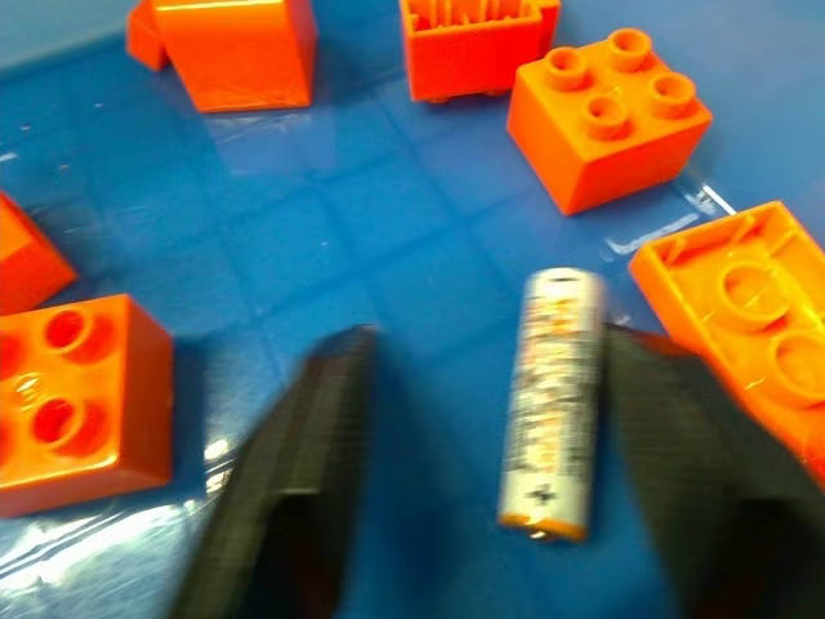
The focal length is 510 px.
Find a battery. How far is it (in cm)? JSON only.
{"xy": [554, 406], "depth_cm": 9.1}
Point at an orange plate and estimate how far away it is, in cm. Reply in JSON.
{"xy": [84, 366], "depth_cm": 8.8}
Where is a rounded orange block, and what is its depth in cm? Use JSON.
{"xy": [731, 284], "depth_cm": 10.0}
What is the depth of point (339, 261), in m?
0.121
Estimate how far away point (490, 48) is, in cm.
12.5
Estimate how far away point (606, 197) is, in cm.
12.2
